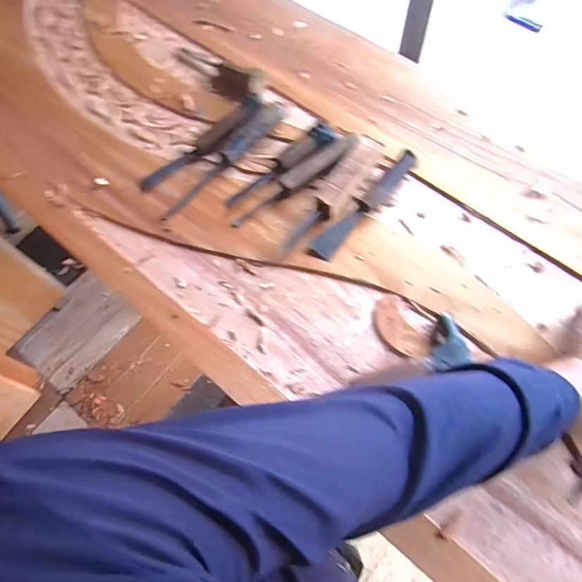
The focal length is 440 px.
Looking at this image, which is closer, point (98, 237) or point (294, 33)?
point (98, 237)

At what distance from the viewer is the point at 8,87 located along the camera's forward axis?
74.1 cm

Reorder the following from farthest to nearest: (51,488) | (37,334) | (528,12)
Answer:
1. (528,12)
2. (37,334)
3. (51,488)

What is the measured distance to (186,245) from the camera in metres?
0.616

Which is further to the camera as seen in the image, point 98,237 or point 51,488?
point 98,237

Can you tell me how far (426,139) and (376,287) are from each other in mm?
248

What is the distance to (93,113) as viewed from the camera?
0.717m

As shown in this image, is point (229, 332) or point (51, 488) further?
point (229, 332)

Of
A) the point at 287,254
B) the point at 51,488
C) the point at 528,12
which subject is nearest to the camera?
the point at 51,488

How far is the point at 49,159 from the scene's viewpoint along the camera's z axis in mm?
677

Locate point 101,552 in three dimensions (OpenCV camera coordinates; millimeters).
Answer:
(-58, 81, 136)

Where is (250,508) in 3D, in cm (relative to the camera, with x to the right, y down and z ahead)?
(-1.7, 9.3, 19.0)

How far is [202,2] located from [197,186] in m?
0.399

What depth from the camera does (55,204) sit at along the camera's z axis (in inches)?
25.20

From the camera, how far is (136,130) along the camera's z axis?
2.307 feet

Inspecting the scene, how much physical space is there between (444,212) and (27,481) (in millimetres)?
587

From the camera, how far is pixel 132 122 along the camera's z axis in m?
0.713

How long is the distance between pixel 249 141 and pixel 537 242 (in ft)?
1.411

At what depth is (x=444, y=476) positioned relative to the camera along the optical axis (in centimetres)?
30.9

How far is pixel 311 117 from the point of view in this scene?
676 millimetres

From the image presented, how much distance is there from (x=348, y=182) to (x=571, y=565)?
1.655 feet

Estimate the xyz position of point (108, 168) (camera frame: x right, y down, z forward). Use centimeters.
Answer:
(-27.6, -18.5, 66.6)

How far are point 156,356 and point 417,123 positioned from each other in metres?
1.156
